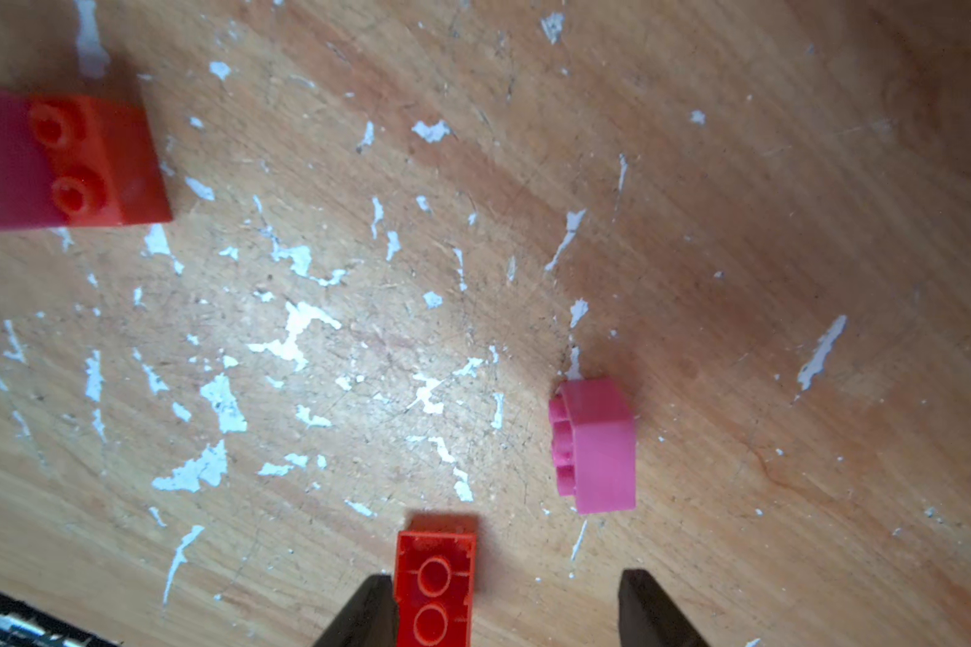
Lining my fingers up with the small pink lego brick located at x=590, y=416 takes a sideways move of 1 in right.
The gap between the jaw tips and the red lego brick located at x=435, y=556 is about 4 in.
The forward offset of the small pink lego brick located at x=590, y=416 from the gripper's fingertips along the tool axis is 2 in.
For the fingers to point right at the small pink lego brick located at x=590, y=416, the wrist-cam view says move up.
